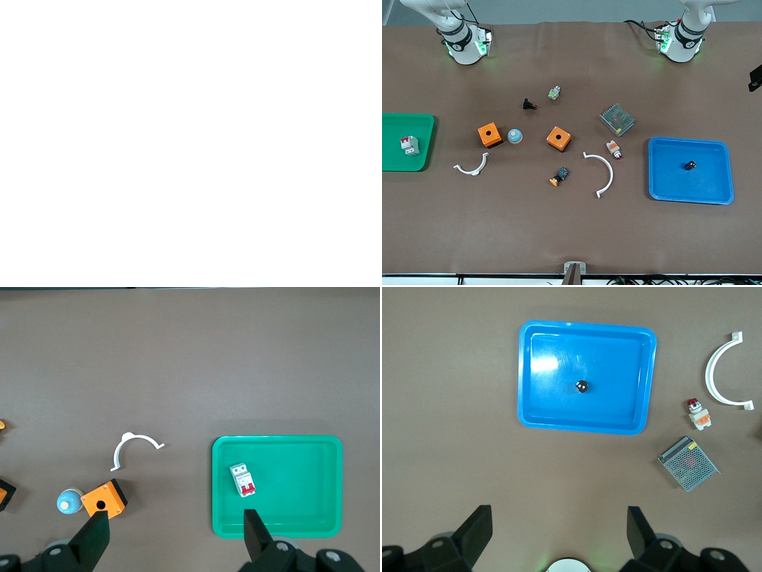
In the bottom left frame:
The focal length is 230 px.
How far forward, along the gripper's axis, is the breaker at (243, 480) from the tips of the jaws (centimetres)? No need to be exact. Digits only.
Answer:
37
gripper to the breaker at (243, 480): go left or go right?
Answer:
right
